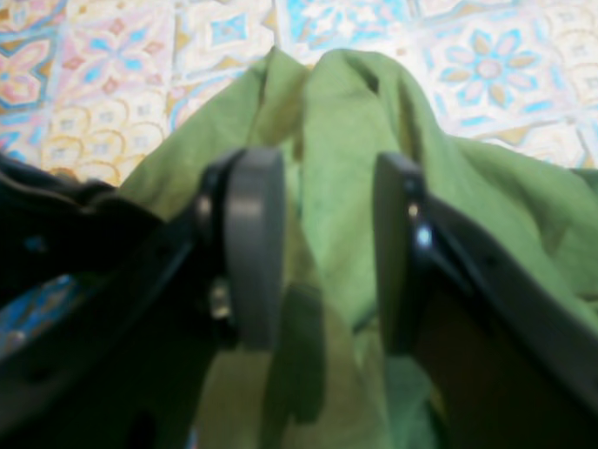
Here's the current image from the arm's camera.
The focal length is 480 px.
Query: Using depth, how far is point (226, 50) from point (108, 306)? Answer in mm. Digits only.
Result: 310
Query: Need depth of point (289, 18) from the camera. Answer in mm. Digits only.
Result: 352
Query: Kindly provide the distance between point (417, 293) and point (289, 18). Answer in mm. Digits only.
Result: 312
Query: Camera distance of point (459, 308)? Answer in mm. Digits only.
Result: 79
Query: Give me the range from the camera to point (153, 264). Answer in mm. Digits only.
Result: 81
